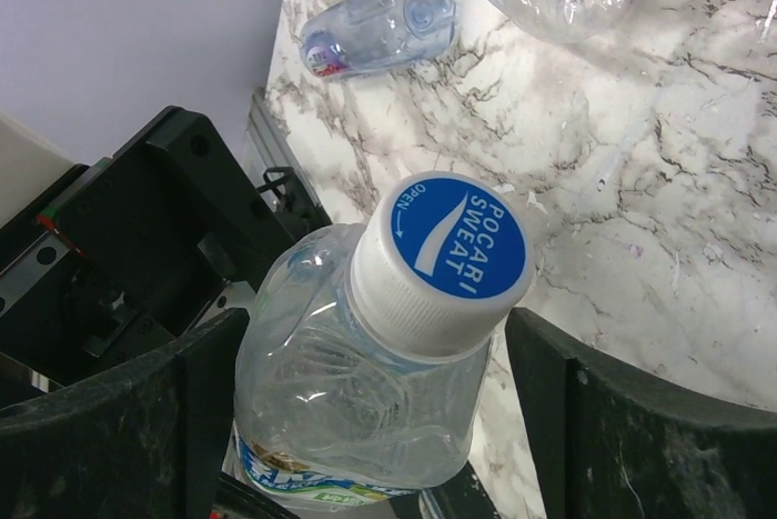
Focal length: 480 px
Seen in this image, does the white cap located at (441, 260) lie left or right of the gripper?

right

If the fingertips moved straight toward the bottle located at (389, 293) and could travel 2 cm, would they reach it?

No

